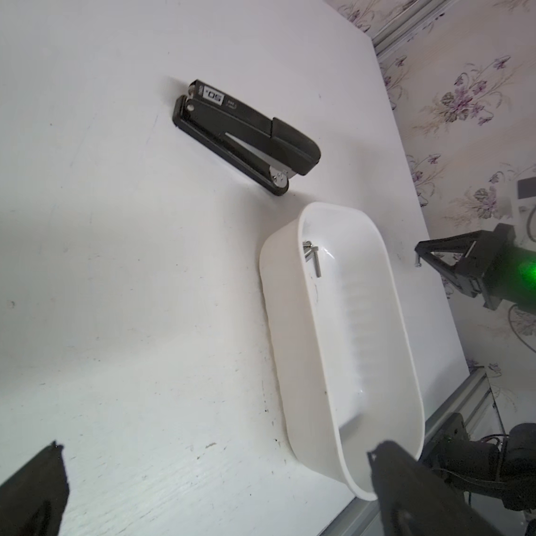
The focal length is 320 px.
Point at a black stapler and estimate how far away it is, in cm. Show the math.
Location: (246, 136)
Edges: (187, 93), (304, 175)
Span in the image = sqrt((304 - 187)**2 + (175 - 93)**2) = 143 px
True span ~ 14.3 cm
Depth = focal length * true span / span in the image = 320 * 14.3 / 143 = 32.0 cm
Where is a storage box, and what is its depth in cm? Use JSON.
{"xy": [269, 303], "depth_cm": 30.9}
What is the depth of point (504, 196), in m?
0.63
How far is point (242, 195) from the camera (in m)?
0.34
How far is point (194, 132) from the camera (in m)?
0.30
